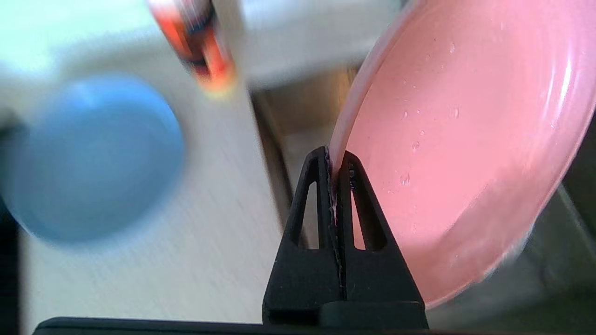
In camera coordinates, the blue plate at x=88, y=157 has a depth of 0.366 m.
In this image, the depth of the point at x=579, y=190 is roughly 0.515 m.
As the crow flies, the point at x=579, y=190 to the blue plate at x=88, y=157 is 0.751 m.
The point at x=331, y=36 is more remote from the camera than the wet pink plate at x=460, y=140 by 0.231 m.
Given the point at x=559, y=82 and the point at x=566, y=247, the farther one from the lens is the point at x=566, y=247.
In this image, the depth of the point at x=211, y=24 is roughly 0.326 m.
